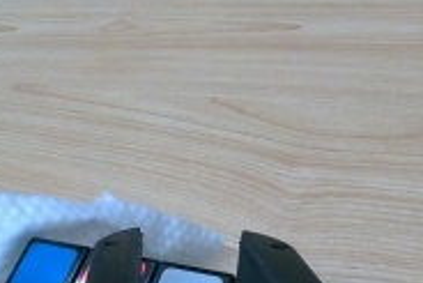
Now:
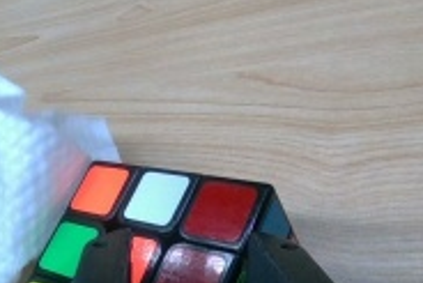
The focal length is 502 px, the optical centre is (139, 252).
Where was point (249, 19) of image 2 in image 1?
[227, 54]
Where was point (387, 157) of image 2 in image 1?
[339, 194]
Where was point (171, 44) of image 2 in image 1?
[151, 61]
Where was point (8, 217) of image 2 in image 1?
moved
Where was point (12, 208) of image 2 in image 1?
moved
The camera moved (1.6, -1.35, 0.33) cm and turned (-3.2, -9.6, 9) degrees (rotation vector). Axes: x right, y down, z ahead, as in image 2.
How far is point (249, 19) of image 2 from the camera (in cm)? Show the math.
Match in image 1: (227, 54)
Lens distortion: small
With the camera's turn undone = (227, 54) rotated by (3.2, 9.6, -9) degrees = (283, -7)
Shift in x = 283 - 249 = 34 px
Pixels from centre = 283 - 139 = 144 px
Depth = (focal length × move right - pixels from centre × move ahead) / shift = (502 × 1.6 - 144 × 0.33) / 34 = (803.2 - 47.52) / 34 = 755.68 / 34 = 22.2 cm
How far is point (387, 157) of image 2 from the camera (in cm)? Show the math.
Match in image 1: (339, 194)
Lens distortion: small
With the camera's turn undone = (339, 194) rotated by (3.2, 9.6, -9) degrees = (431, 118)
Shift in x = 431 - 387 = 44 px
Pixels from centre = 431 - 139 = 292 px
Depth = (focal length × move right - pixels from centre × move ahead) / shift = (502 × 1.6 - 292 × 0.33) / 44 = (803.2 - 96.36) / 44 = 706.84 / 44 = 16.1 cm
